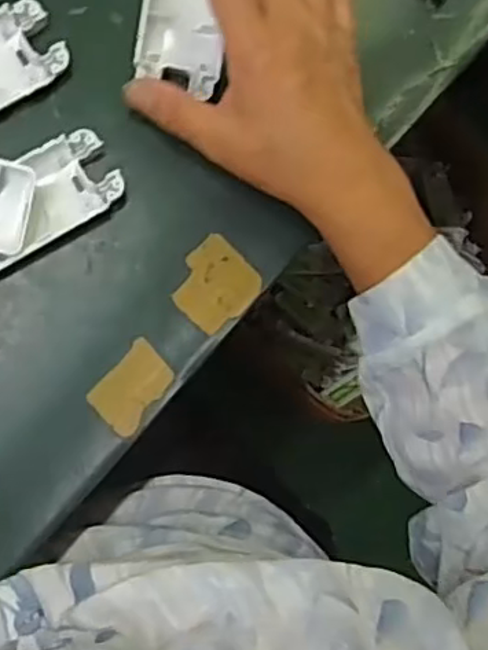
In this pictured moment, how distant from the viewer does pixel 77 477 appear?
0.42 m

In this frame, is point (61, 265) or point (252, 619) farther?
point (61, 265)

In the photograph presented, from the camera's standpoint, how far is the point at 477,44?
0.45 meters

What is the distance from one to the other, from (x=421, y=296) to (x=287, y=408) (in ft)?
1.98

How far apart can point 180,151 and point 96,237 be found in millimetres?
65

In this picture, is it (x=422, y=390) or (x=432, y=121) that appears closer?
(x=422, y=390)

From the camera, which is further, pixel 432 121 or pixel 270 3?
pixel 432 121

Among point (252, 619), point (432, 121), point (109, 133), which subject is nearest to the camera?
point (252, 619)

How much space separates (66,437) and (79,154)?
5.98 inches

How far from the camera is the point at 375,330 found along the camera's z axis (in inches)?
16.34

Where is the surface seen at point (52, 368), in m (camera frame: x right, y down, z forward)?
(-0.103, 0.024, 0.417)

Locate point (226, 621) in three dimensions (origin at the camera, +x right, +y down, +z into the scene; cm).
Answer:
(-0.8, 12.9, 32.9)

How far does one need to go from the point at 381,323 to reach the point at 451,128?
0.70 meters

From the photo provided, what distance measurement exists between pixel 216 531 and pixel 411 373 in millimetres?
167

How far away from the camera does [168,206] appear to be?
1.394 feet

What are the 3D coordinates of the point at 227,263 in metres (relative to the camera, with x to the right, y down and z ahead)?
(-0.009, -0.034, 0.429)

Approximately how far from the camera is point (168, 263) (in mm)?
425

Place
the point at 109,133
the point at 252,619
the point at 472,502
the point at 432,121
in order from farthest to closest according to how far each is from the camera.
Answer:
1. the point at 432,121
2. the point at 109,133
3. the point at 472,502
4. the point at 252,619

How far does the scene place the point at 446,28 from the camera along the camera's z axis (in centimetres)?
44.6

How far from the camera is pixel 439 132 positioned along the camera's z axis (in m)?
1.05

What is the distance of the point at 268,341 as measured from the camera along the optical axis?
0.98 metres

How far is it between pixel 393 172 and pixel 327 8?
9.3 cm

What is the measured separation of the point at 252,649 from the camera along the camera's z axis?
1.022ft
